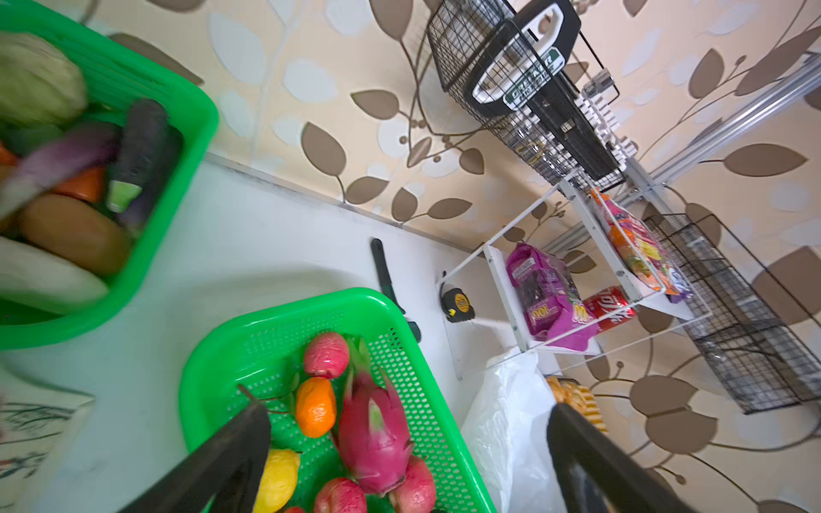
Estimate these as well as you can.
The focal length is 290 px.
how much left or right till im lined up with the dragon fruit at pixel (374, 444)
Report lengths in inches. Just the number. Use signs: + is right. -1.4
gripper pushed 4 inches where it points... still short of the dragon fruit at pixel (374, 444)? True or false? True
